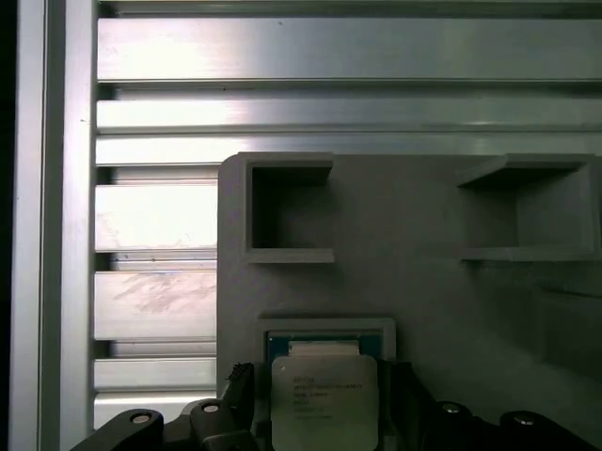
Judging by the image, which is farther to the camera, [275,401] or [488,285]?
[488,285]

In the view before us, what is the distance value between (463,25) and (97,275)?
21.0 centimetres

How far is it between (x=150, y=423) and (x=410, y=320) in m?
0.112

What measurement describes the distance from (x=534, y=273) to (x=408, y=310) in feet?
0.197

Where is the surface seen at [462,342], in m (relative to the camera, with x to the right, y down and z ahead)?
(0.072, 0.050, 0.165)

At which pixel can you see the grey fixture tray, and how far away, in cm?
(422, 300), 16.6 cm

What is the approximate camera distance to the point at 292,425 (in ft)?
0.474

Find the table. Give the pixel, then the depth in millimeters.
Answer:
(150,216), 172 millimeters

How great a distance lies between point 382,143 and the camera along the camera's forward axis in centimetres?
17.6

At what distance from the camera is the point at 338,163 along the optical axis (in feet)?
0.552

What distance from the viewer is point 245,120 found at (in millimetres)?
175

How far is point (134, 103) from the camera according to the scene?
175 millimetres

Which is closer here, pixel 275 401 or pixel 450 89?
pixel 275 401

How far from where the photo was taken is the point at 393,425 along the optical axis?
0.147 meters

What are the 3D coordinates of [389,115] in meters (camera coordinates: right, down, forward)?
(0.043, -0.055, 0.177)

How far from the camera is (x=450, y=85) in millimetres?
178

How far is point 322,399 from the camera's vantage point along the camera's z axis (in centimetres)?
14.5

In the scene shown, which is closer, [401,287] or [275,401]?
[275,401]

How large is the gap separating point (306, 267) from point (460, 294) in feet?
0.230
